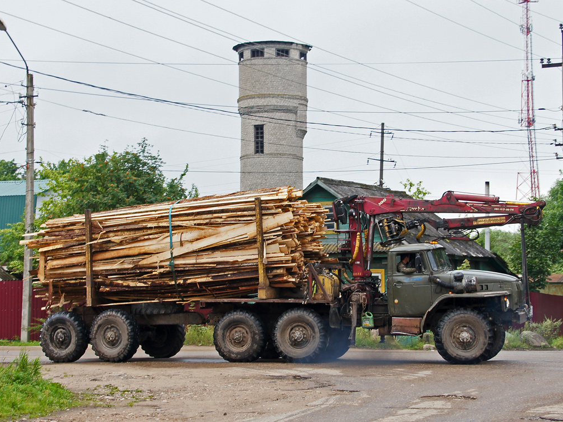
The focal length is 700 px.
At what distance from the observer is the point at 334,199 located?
1126 inches

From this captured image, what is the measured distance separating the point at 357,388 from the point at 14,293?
17.3 m

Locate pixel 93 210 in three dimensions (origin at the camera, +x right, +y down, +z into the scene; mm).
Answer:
(-6691, -10, 25125)

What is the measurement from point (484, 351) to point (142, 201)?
1489 cm

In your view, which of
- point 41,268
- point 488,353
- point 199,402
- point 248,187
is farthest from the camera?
point 248,187

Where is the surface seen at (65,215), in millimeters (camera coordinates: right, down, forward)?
(-8208, 180, 26947)

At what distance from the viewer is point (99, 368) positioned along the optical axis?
15.0 m

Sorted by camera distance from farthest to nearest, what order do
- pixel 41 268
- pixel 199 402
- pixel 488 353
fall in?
pixel 41 268 → pixel 488 353 → pixel 199 402

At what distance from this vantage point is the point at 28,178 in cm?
2364

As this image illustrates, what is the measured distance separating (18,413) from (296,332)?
7.40 meters

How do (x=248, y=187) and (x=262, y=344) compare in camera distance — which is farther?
(x=248, y=187)

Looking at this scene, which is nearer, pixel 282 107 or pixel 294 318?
pixel 294 318

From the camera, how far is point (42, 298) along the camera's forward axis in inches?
712

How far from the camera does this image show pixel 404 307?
50.3ft

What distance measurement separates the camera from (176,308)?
16.7 m

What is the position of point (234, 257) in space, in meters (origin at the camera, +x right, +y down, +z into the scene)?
(-1.04, 1.03, 15.62)

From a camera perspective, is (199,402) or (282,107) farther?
(282,107)

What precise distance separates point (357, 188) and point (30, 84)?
47.1 ft

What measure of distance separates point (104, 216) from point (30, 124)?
8.81 meters

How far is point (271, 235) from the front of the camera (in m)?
15.2

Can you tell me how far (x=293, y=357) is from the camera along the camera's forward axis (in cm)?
1523

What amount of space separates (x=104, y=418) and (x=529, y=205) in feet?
34.7

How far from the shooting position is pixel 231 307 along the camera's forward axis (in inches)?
637
